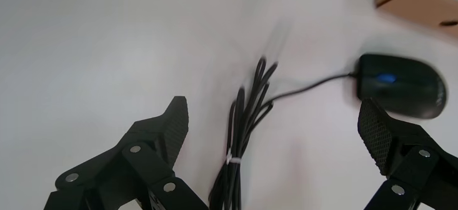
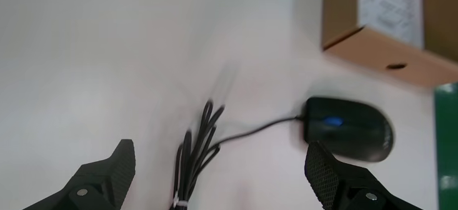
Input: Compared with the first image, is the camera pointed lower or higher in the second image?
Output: higher
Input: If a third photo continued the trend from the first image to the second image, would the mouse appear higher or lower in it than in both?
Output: lower
